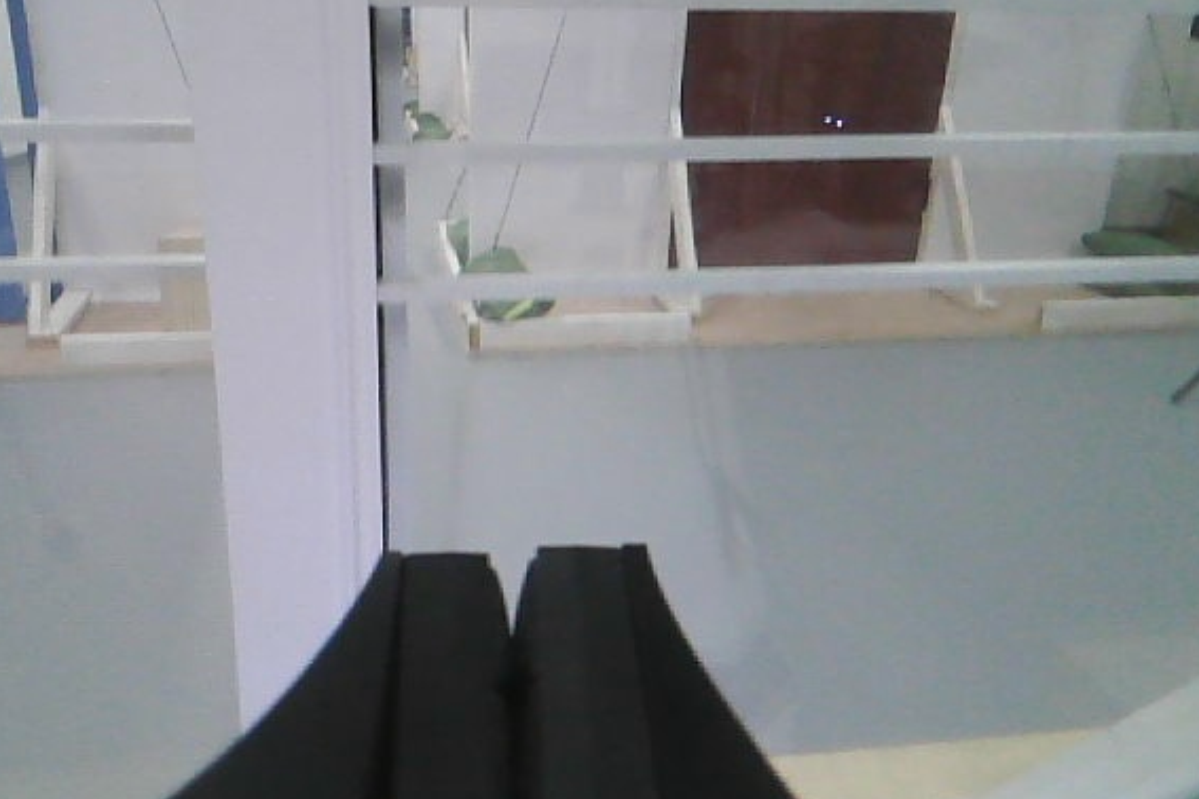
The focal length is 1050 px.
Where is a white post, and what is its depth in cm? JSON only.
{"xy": [290, 316], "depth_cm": 48.6}
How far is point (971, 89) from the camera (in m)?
0.509
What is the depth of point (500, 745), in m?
0.084
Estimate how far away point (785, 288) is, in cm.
52.3
